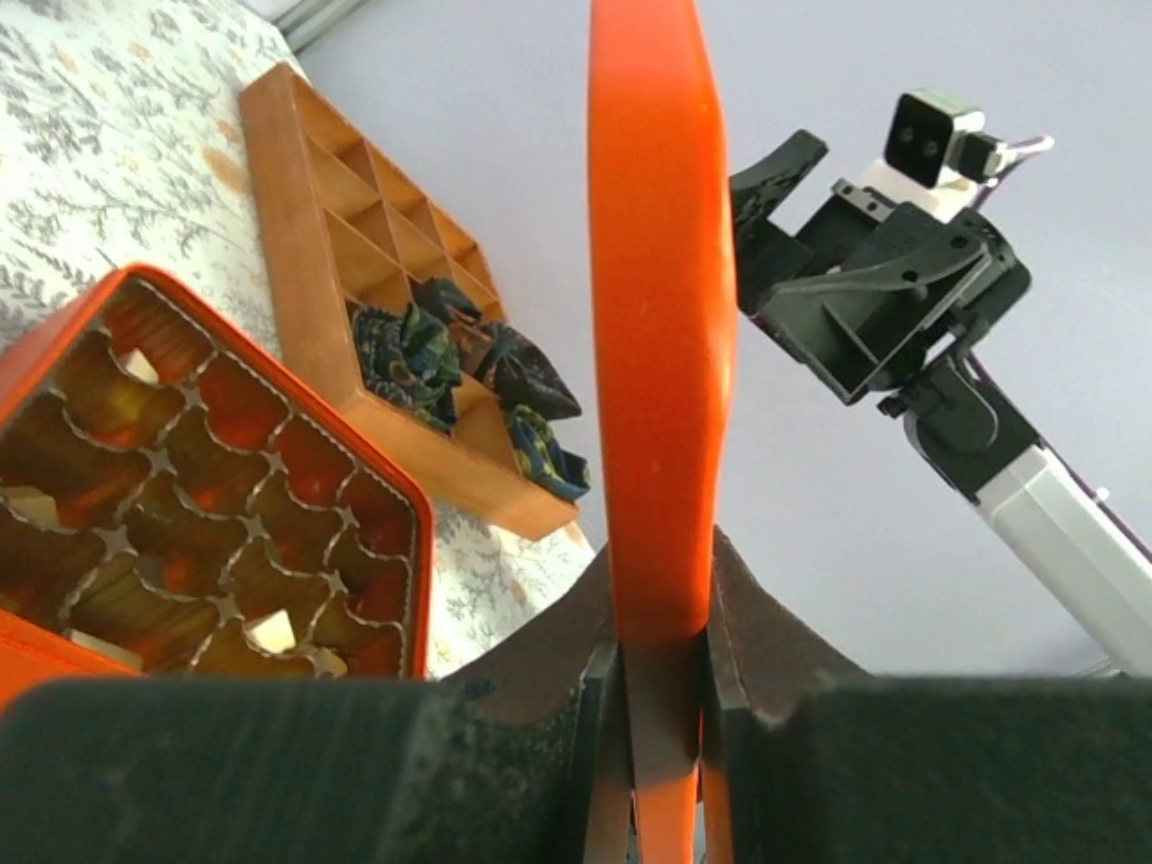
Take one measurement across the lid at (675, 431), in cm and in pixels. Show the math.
Actual size ≈ 1.2 cm
Edges: (602, 434), (726, 429)
Size in pixels = √((726 − 602)² + (434 − 429)²) = 124 px
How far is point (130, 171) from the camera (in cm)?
43.8
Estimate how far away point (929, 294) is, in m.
0.381
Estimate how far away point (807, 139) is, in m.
0.435
